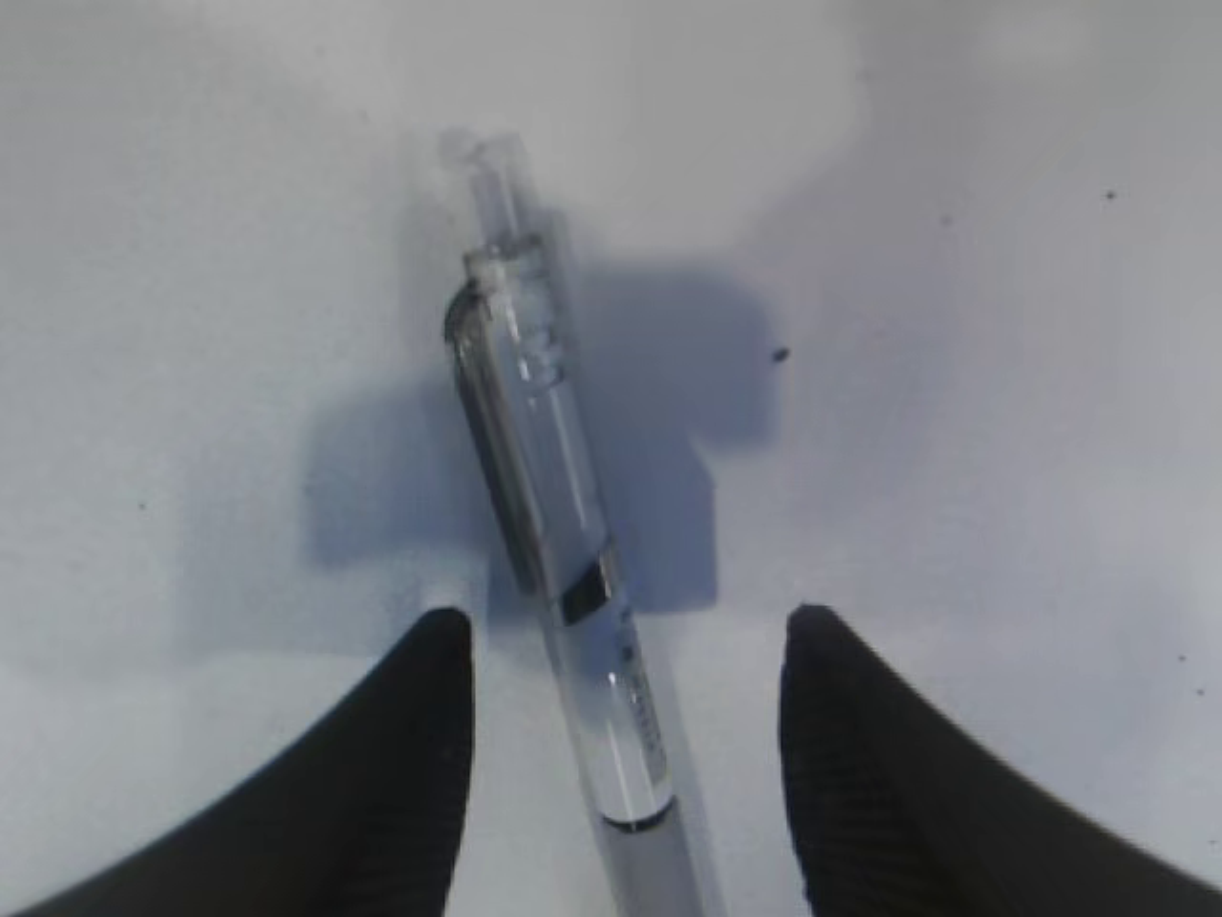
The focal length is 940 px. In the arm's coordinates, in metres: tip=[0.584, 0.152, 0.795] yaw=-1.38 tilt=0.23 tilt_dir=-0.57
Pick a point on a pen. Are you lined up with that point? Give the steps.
Pen: at (556, 537)
Going straight down, the gripper lands at: (617, 642)
Gap right in the picture ≈ -0.008 m
Gap up in the picture ≈ 0.015 m
Picture right, in the arm's axes = (cos(yaw), sin(yaw)) = (cos(-1.38), sin(-1.38)) = (0.190, -0.982)
Picture up, in the arm's axes = (-sin(yaw), cos(yaw)) = (0.982, 0.190)
Move = gap right × picture right + gap up × picture up = -0.008 × (0.190, -0.982) + 0.015 × (0.982, 0.190) = (0.013, 0.011) m
New position = tip + move = (0.584, 0.152) + (0.013, 0.011) = (0.597, 0.163) m
Distance to move = √(0.013² + 0.011²) = 0.017 m
Lined up (within 0.02 m)? 0.017 < 0.02, so yes
